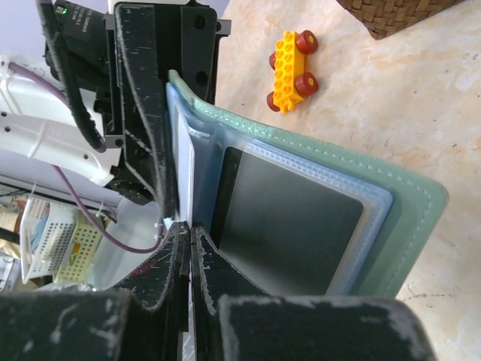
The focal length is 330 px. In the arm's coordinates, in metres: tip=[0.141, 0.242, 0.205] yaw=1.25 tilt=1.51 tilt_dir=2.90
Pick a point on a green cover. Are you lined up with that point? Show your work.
Green cover: pixel (420, 195)
Spot straight below the gripper: (409, 294)
Offset right in the image ≈ 0.085 m
Offset up in the image ≈ -0.019 m (measured in the arm's xy plane; from this camera angle, the point appears above the landing spot)
Image right, in the arm's axes = (cos(yaw), sin(yaw)) = (cos(1.25), sin(1.25)) = (0.315, 0.949)
Image up, in the arm's axes = (-sin(yaw), cos(yaw)) = (-0.949, 0.315)
Move = offset right · image right + offset up · image up = 0.085 · (0.315, 0.949) + (-0.019) · (-0.949, 0.315) = (0.045, 0.075) m
New position = tip + move = (0.141, 0.242) + (0.045, 0.075) = (0.186, 0.317) m
Distance to move = √(0.045² + 0.075²) = 0.087 m
Lined up (within 0.02 m)? 0.087 ≥ 0.02, so no
